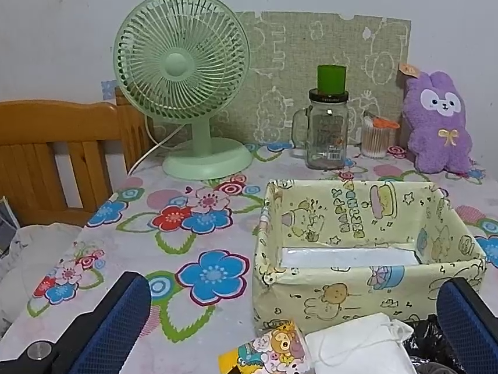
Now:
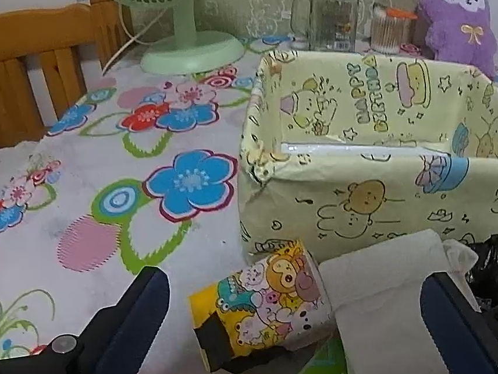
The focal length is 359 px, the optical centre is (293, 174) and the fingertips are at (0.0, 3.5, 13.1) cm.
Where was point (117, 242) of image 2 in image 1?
[159, 319]
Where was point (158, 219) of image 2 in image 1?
[189, 303]
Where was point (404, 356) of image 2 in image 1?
out of view
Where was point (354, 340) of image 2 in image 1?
out of view
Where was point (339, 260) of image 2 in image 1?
[318, 333]
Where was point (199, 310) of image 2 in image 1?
[225, 365]
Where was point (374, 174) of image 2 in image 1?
[340, 279]
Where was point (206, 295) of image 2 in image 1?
[230, 355]
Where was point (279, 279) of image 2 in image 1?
[279, 345]
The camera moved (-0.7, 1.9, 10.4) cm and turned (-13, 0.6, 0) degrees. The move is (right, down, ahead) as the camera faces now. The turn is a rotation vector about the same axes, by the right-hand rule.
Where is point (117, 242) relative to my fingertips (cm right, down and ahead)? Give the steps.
Match in image 1: (159, 319)
Lens distortion: large, but it mostly cancels out here
Corrected for the turn = (159, 319) rotated by (13, -0.6, 0) degrees = (163, 231)
Shift in x = 163 - 117 = 46 px
Pixels from centre = 163 - 293 = -130 px
Depth = (focal length * move right - pixels from centre * move ahead) / shift = (359 * (-0.7) - (-130) * 10.4) / 46 = (-251.3 - (-1352)) / 46 = 1100.7 / 46 = 23.9 cm
Right of the camera ~ -12.9 cm
Down from the camera ~ 5.0 cm
Offset = (right, down, depth) - fingertips = (-12.9, 5.0, 23.9) - (0.0, 3.5, 13.1) = (-12.9, 1.5, 10.8) cm
Between the fingers? no
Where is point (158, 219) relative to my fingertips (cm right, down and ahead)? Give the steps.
Match in image 1: (189, 303)
Lens distortion: too large to triangulate
Depth by eye ~ 27.0 cm
Right of the camera ~ -10.7 cm
Down from the camera ~ 3.6 cm
Offset = (right, down, depth) - fingertips = (-10.7, 3.6, 27.0) - (0.0, 3.5, 13.1) = (-10.7, 0.1, 13.9) cm
Between the fingers? no
